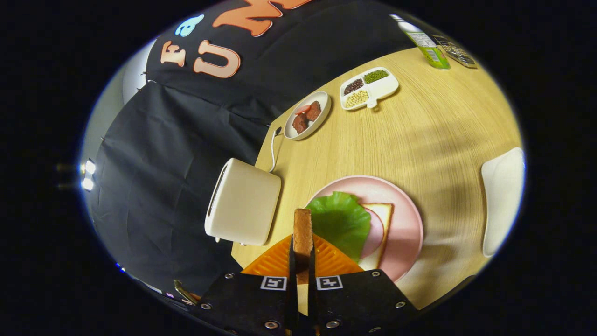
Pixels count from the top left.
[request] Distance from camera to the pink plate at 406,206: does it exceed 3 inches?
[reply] Yes
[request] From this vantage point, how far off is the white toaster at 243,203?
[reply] 12.9 inches, roughly.
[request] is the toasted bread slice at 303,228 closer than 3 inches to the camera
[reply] No
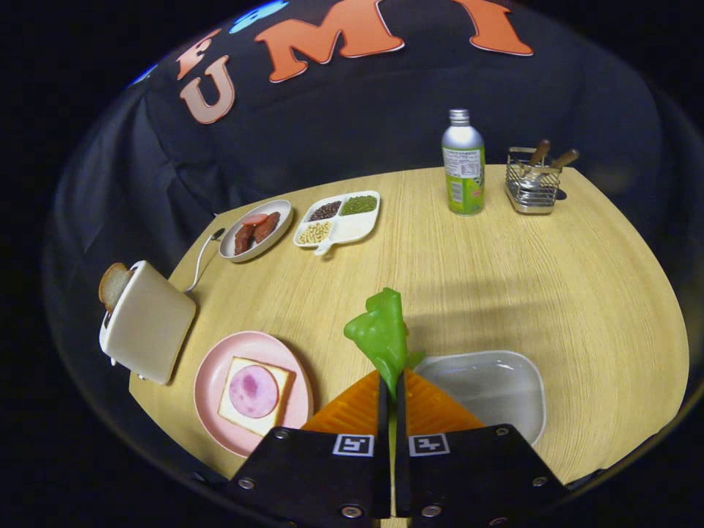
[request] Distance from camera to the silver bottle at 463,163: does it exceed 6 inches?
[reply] Yes
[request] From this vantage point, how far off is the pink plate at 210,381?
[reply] 10.4 inches, roughly.
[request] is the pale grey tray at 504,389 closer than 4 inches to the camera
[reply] No
